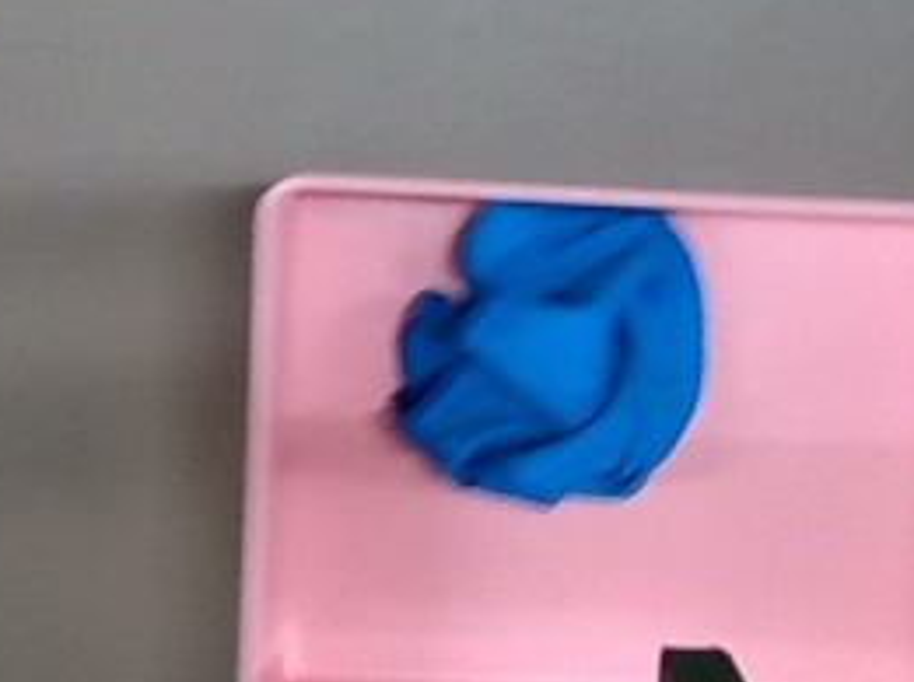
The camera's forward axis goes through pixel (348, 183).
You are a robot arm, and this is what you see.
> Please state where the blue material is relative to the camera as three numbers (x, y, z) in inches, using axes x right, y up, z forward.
(3.3, -3.2, 21.5)
